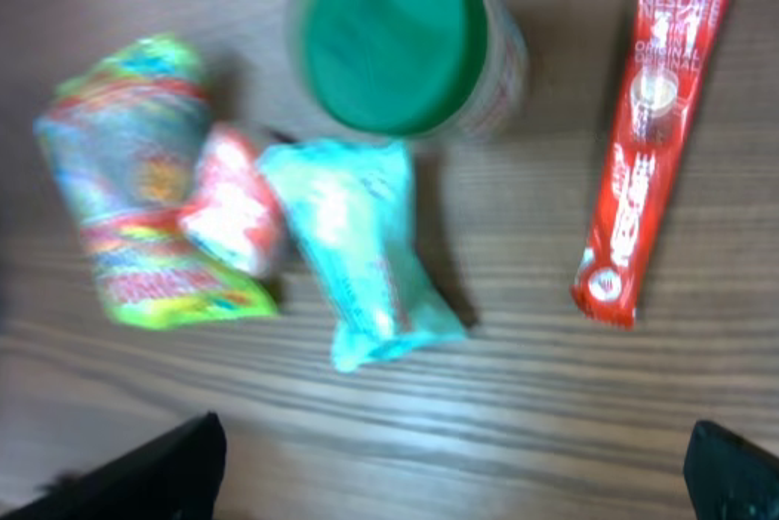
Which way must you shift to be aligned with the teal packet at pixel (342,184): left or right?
left

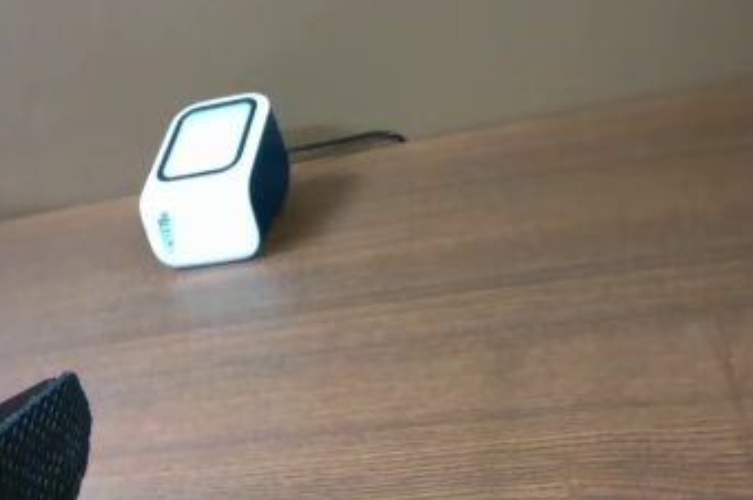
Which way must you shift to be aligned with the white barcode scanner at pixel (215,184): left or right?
left

